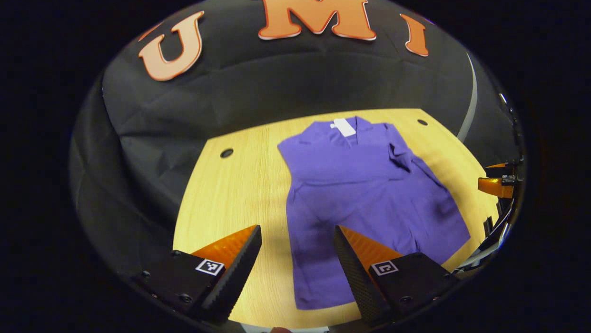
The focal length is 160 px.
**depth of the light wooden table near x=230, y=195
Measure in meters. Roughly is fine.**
0.39m

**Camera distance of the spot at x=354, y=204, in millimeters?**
307mm

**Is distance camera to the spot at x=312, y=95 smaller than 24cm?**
no

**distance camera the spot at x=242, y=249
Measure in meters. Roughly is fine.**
0.09m

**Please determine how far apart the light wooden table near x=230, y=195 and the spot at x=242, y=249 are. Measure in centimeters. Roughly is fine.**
33cm

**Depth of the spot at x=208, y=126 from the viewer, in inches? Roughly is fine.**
21in

